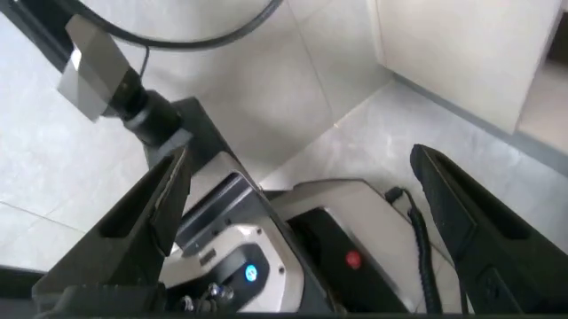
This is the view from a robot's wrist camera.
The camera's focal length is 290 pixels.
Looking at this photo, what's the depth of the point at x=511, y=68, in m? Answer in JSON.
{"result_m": 0.541}
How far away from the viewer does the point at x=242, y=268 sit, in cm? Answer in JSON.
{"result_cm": 35.8}
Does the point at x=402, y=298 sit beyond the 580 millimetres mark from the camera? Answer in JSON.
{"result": false}
